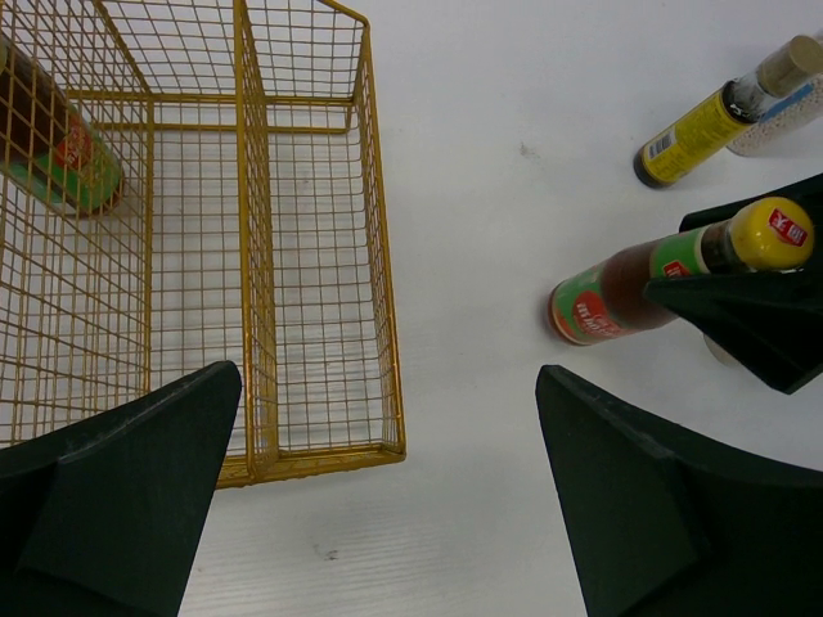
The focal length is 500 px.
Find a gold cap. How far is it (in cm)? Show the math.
Location: (773, 230)
Opposite edges: (772, 197), (772, 269)
Span in pixels = 269 - 197 = 72 px
True span: about 3.1 cm
Depth = focal length * true span / span in pixels = 500 * 3.1 / 72 = 21.5 cm
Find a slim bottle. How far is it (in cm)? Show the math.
Location: (736, 108)
Opposite edges: (715, 92), (744, 131)
Span in pixels = sqrt((744 - 715)^2 + (131 - 92)^2) = 49 px
True span: about 3.5 cm
Depth = focal length * true span / span in pixels = 500 * 3.5 / 49 = 35.7 cm
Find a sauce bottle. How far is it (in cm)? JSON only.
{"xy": [598, 305], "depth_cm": 32.4}
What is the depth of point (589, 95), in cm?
46.2
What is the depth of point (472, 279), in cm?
40.2
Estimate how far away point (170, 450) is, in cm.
10.8
